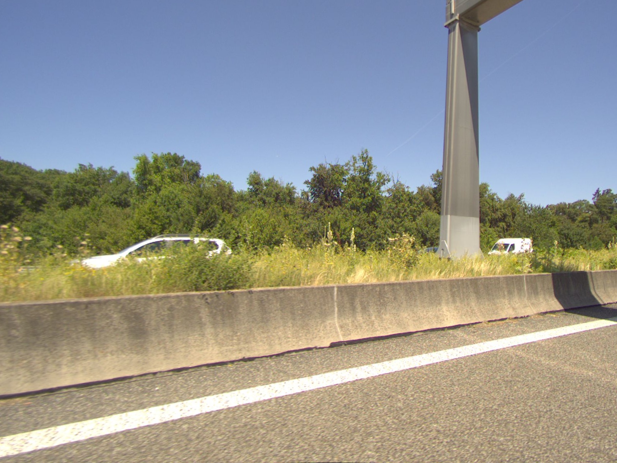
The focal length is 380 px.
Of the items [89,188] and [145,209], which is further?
[89,188]

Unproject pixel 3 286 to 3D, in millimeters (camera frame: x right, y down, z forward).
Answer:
(-3040, 527, 3984)

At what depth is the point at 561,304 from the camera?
25.4 feet

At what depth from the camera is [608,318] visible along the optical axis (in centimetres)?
684

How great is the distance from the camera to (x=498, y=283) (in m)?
7.03

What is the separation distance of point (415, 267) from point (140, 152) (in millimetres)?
60120

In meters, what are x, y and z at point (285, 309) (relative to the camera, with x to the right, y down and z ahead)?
(-0.28, 0.97, 4.95)

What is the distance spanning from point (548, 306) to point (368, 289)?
4.50m

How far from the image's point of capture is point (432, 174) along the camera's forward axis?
72246 millimetres

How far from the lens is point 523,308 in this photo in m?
7.13

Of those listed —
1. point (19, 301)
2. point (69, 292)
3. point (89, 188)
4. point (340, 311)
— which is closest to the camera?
point (19, 301)

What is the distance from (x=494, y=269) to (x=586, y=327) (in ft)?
5.98

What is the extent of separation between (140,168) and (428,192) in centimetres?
4974

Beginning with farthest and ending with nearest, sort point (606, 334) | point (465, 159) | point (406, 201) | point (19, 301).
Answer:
point (406, 201) > point (465, 159) > point (606, 334) > point (19, 301)

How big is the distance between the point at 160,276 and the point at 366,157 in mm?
55176

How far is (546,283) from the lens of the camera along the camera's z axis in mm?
7815

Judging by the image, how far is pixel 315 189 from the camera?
63.1m

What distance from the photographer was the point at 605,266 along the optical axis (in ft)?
31.7

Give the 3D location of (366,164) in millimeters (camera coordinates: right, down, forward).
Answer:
(9111, -10133, 59007)

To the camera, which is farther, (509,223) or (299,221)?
(509,223)

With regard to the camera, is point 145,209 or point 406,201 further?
point 406,201

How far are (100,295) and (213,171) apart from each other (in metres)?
63.8

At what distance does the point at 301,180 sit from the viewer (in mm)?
62986
